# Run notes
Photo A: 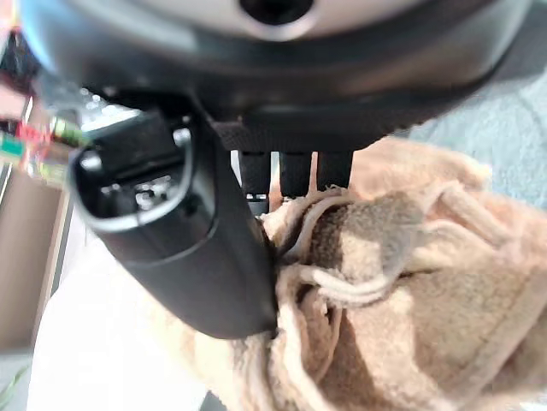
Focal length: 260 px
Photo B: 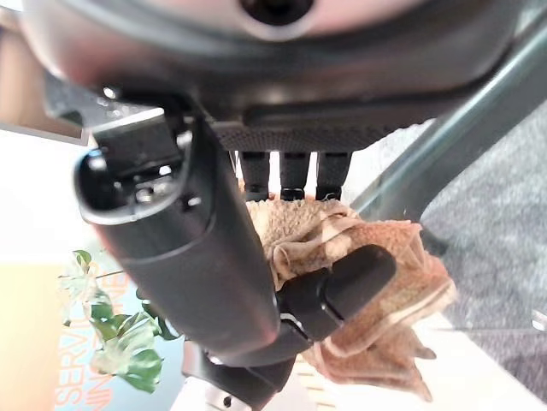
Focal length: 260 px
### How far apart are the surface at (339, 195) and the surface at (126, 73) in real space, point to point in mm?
Approx. 135 mm.

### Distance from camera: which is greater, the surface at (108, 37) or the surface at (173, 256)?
The surface at (173, 256).

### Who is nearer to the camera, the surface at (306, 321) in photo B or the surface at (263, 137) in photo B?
The surface at (263, 137) in photo B.

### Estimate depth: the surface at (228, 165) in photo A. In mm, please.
Approx. 68 mm.

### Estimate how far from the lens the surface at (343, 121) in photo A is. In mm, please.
Approx. 60 mm.

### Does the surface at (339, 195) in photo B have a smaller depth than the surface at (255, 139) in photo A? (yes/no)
No.

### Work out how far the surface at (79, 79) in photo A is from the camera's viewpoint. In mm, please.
Approx. 49 mm.

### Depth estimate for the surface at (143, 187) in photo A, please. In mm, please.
Approx. 64 mm.

